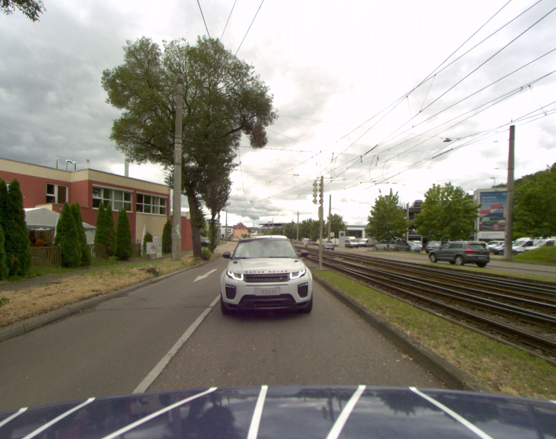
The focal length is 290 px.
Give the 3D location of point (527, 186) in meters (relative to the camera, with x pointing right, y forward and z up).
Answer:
(19.40, 23.70, 2.49)

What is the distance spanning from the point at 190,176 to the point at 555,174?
2655 centimetres

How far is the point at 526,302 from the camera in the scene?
8.19 meters

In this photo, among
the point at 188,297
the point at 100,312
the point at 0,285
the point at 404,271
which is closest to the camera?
the point at 100,312

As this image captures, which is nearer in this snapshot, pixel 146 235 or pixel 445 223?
pixel 146 235

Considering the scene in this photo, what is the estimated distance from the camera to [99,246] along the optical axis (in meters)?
15.4

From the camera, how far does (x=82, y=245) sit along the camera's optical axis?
13687 mm

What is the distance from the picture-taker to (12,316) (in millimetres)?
5275

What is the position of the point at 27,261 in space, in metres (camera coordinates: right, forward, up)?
(-9.13, 9.98, -1.51)

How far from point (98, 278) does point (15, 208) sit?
3.85m

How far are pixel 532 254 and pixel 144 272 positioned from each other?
108 feet

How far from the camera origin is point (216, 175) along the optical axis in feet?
68.7

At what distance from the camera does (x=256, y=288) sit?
519 cm

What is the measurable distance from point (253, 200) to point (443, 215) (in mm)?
36277

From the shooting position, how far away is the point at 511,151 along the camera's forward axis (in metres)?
25.3

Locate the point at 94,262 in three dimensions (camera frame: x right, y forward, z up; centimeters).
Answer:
(-993, 1502, -236)

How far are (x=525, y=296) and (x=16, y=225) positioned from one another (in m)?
17.2

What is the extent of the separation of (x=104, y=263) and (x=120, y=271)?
18.4ft

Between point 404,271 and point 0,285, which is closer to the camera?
point 0,285

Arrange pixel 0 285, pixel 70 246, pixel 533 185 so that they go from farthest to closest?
1. pixel 533 185
2. pixel 70 246
3. pixel 0 285

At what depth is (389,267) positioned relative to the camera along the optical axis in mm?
16802

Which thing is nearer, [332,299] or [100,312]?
[100,312]

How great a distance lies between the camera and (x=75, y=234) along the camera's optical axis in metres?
13.0
